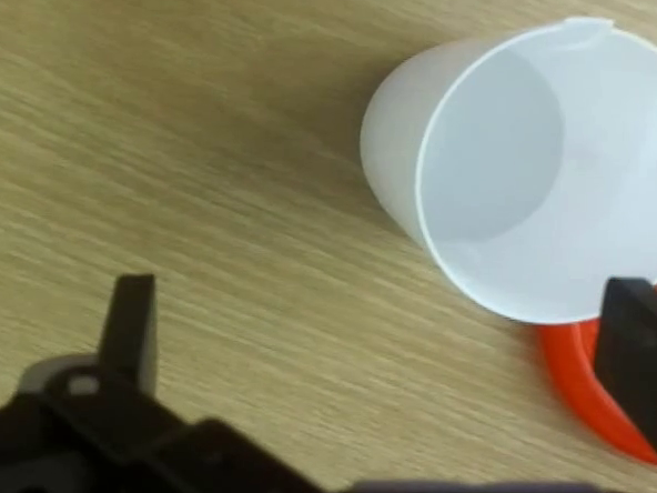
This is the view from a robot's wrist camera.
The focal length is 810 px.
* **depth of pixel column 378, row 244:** 0.29 m
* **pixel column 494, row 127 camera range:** 0.28 m
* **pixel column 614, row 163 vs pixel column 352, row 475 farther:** pixel column 352, row 475
